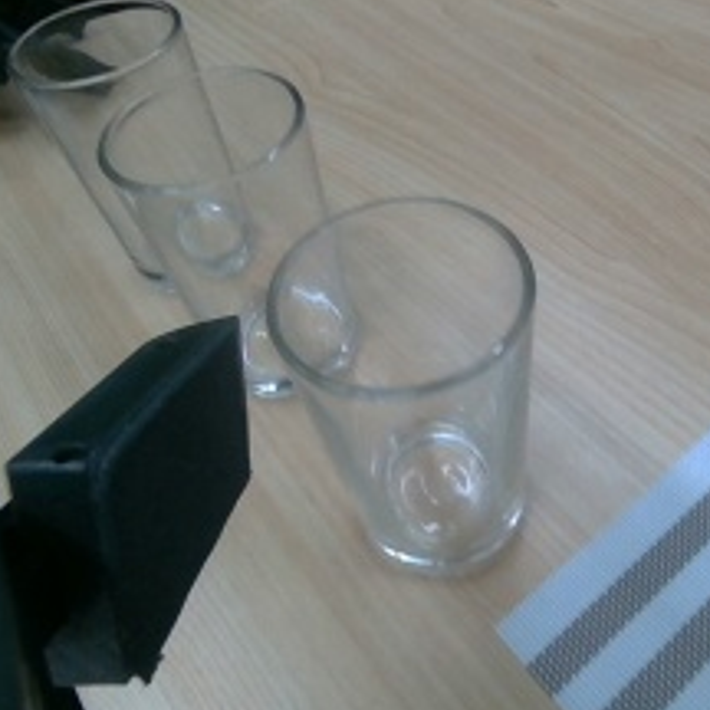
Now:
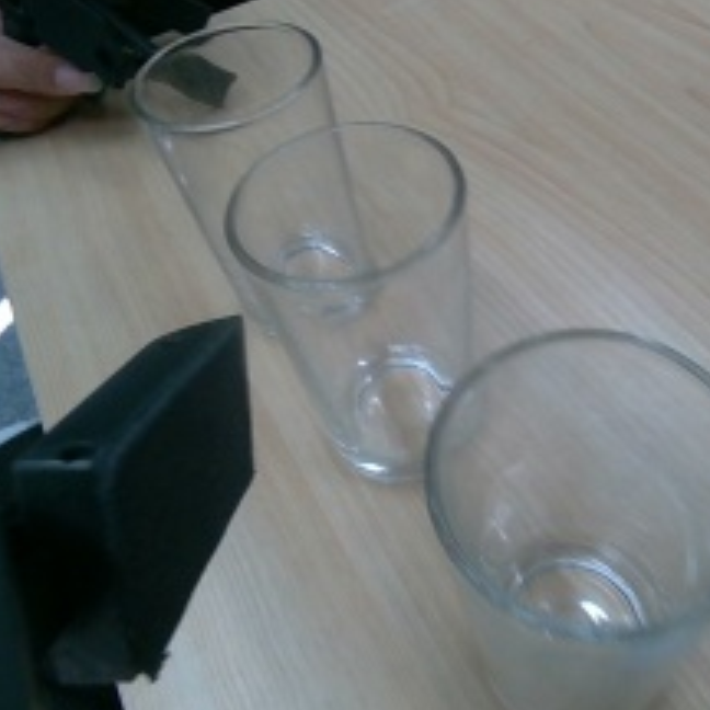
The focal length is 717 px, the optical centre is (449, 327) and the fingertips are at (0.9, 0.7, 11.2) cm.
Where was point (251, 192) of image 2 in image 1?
[120, 128]
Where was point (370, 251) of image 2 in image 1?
[246, 203]
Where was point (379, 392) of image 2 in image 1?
[265, 327]
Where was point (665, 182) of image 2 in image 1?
[515, 133]
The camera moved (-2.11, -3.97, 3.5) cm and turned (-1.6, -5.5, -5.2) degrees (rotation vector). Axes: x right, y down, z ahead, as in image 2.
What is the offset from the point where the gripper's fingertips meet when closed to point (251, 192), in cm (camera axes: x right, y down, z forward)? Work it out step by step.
Same point in image 1: (120, 128)
Lens distortion: small
Without the rotation = (120, 128) rotated by (1.6, 5.5, 5.2) degrees = (217, 89)
Shift in y = 89 - 192 = -103 px
Pixels from centre = 89 - 327 = -238 px
Depth = (focal length * move down - pixels from centre * move ahead) / shift = (717 * (-3.97) - (-238) * 3.5) / (-103) = (-2846.49 - (-833)) / (-103) = -2013.49 / (-103) = 19.5 cm
Right of the camera = (x - centre x) * depth / focal length = (251 - 449) * 19.5 / 717 = -5.4 cm
Down from the camera = (y - centre y) * depth / focal length = (192 - 327) * 19.5 / 717 = -3.7 cm
From the fingertips = (right, down, depth) - fingertips = (-5.4, -3.7, 19.5) - (0.9, 0.7, 11.2) = (-6.3, -4.4, 8.3) cm
Is that point where the fingertips would close? no
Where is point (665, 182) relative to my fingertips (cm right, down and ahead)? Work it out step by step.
Same point in image 1: (515, 133)
Lens distortion: small
Without the rotation = (515, 133) rotated by (1.6, 5.5, 5.2) degrees = (605, 118)
Shift in y = 118 - 182 = -64 px
Pixels from centre = 118 - 327 = -209 px
Depth = (focal length * move down - pixels from centre * move ahead) / shift = (717 * (-3.97) - (-209) * 3.5) / (-64) = (-2846.49 - (-731.5)) / (-64) = -2114.99 / (-64) = 33.0 cm
Right of the camera = (x - centre x) * depth / focal length = (665 - 449) * 33.0 / 717 = 9.9 cm
Down from the camera = (y - centre y) * depth / focal length = (182 - 327) * 33.0 / 717 = -6.7 cm
From the fingertips = (right, down, depth) - fingertips = (9.9, -6.7, 33.0) - (0.9, 0.7, 11.2) = (9.0, -7.4, 21.8) cm
Is that point where the fingertips would close? no
